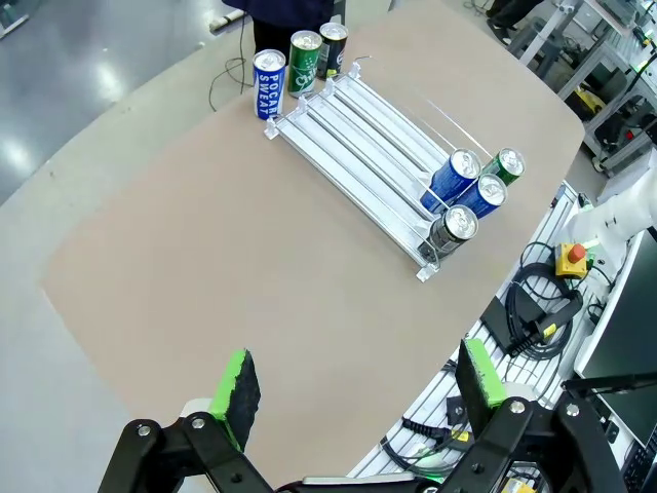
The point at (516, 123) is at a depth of 0.75 m.
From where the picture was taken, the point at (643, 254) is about 0.82 m away.
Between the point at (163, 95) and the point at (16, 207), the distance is 0.94 m.
